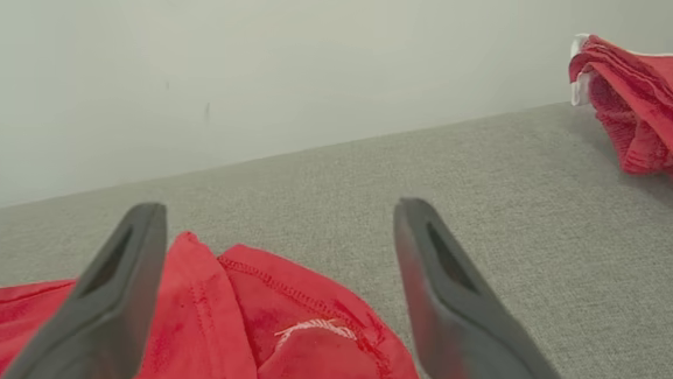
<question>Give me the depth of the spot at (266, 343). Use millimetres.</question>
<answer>226 mm.</answer>
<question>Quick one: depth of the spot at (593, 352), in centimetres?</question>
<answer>22.7 cm.</answer>
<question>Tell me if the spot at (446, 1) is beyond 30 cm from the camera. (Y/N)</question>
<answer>Y.</answer>
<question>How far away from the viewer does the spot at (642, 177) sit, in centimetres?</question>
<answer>32.7 cm.</answer>
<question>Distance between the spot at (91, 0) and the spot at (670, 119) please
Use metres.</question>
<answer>0.510 m.</answer>
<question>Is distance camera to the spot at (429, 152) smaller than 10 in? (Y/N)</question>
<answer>N.</answer>
